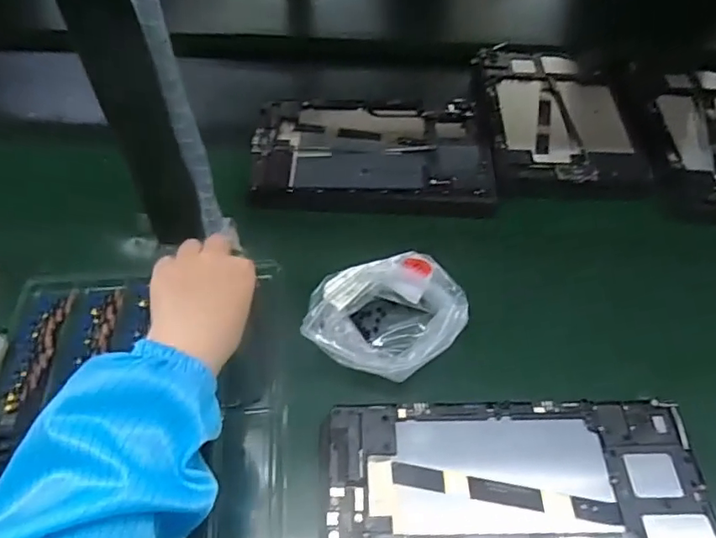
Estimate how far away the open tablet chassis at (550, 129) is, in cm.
61.1
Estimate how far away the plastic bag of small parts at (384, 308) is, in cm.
42.4
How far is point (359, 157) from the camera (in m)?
0.558
